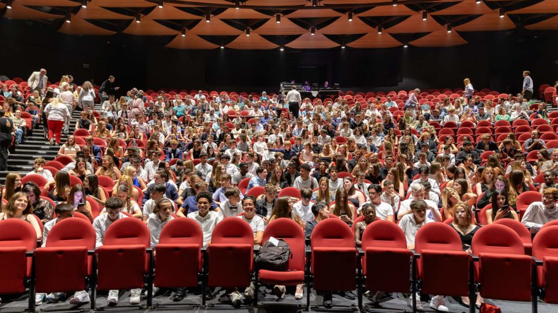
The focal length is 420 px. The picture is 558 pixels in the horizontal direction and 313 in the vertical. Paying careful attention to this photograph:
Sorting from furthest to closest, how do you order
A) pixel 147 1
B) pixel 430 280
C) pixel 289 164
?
pixel 147 1, pixel 289 164, pixel 430 280

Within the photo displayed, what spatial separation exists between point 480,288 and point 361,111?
9.37 meters

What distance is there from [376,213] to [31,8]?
14.6 meters

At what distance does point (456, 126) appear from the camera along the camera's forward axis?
11.5 meters

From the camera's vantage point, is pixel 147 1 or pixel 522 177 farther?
pixel 147 1

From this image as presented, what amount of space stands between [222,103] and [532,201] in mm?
10948

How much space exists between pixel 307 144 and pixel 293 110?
5145mm

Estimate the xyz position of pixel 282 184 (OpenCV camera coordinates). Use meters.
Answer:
(0.06, 0.45, 6.79)

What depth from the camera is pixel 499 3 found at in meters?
14.4

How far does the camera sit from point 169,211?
4.69 meters

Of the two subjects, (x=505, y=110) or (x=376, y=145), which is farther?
(x=505, y=110)

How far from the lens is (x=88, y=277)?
4.14 metres

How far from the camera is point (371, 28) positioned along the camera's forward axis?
17.6 metres

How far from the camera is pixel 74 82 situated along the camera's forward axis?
1686 cm

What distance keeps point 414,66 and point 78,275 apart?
1784 centimetres

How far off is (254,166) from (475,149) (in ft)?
15.8

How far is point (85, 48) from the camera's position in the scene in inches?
675

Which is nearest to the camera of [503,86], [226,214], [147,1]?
[226,214]

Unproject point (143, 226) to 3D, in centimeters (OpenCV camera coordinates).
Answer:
(-142, 73, 438)

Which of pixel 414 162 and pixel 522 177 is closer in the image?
pixel 522 177

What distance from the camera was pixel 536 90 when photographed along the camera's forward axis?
1609 centimetres

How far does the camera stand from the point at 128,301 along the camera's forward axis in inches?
169

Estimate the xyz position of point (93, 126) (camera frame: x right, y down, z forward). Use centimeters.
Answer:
(-452, -73, 1025)
